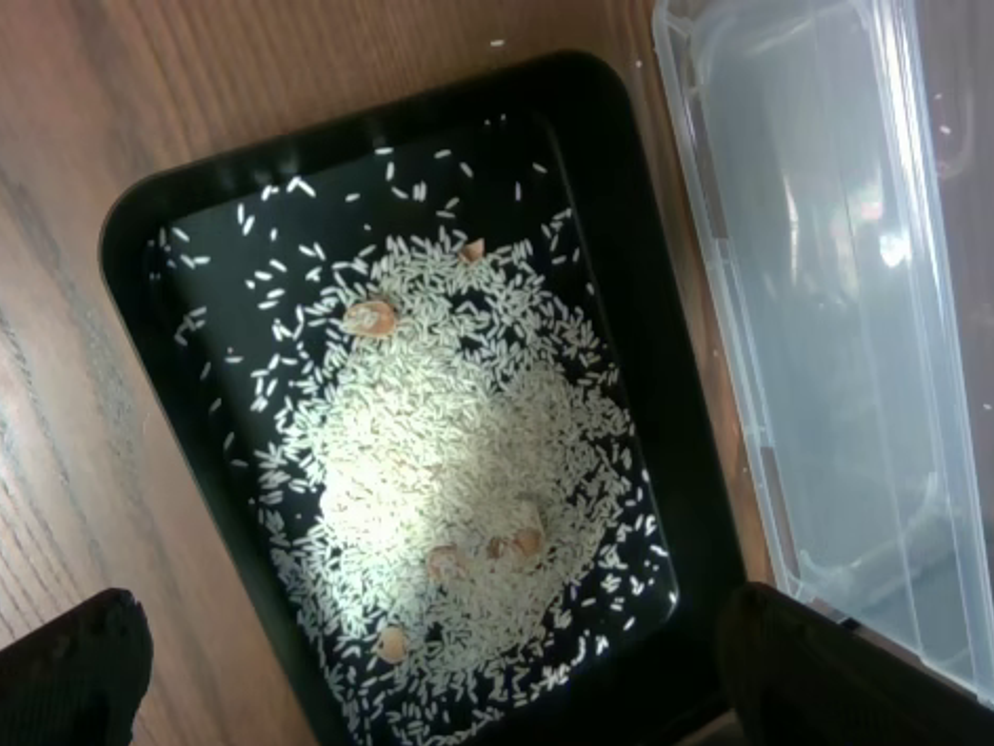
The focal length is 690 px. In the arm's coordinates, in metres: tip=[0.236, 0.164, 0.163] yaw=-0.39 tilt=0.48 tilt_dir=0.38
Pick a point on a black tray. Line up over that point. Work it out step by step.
Black tray: pixel (641, 696)
Going straight down, the gripper lands at: (266, 412)
Error right in the picture ≈ 0.169 m
Error up in the picture ≈ -0.143 m
Picture right, in the arm's axes = (cos(yaw), sin(yaw)) = (cos(-0.39), sin(-0.39)) = (0.925, -0.380)
Picture up, in the arm's axes = (-sin(yaw), cos(yaw)) = (0.380, 0.925)
Move = error right * picture right + error up * picture up = 0.169 * (0.925, -0.380) + (-0.143) * (0.380, 0.925) = (0.102, -0.196) m
New position = tip + move = (0.236, 0.164) + (0.102, -0.196) = (0.338, -0.032) m
Distance to move = sqrt(0.102^2 + (-0.196)^2) = 0.221 m
Lined up before the move (within 0.02 m)? 0.221 >= 0.02, so no
